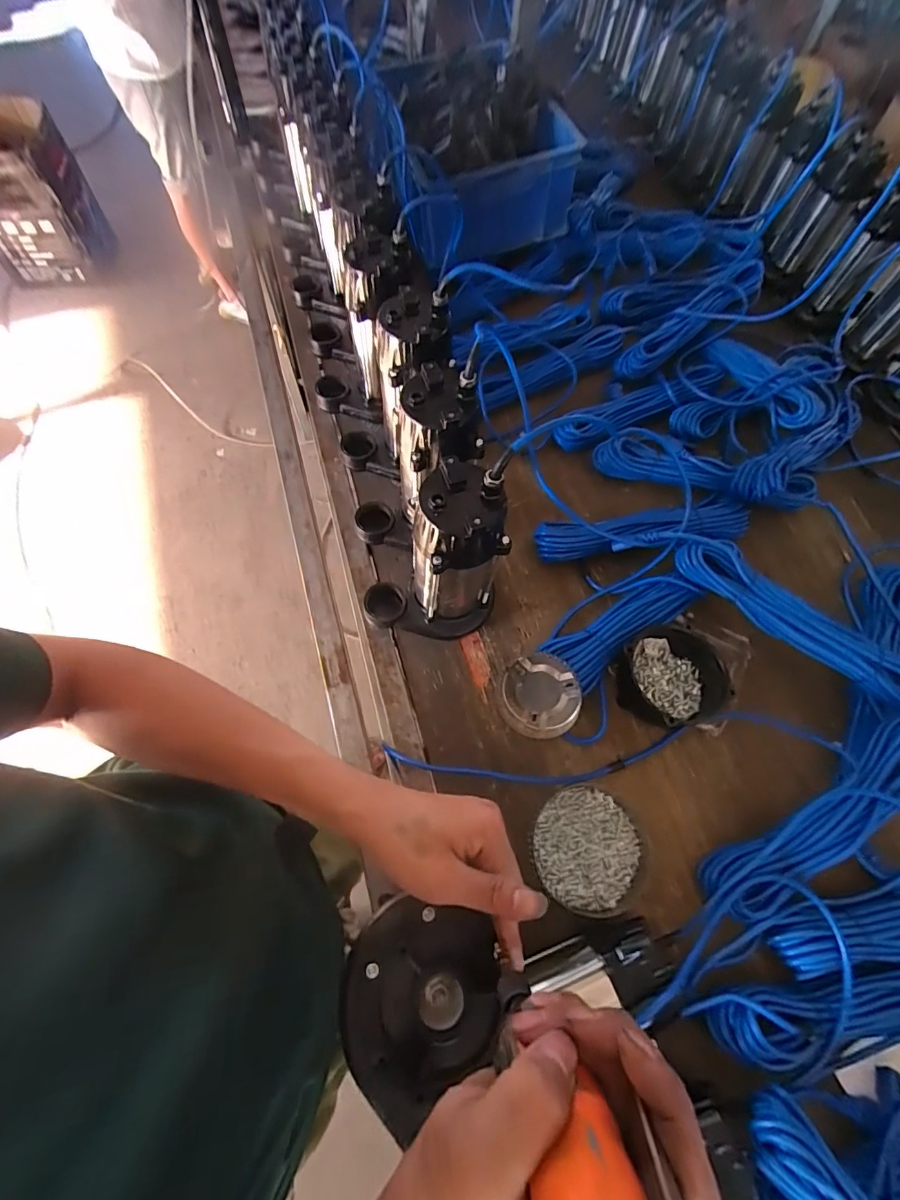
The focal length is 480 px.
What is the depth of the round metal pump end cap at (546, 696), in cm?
62.0
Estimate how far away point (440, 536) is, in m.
0.495
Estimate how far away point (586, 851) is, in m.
0.546
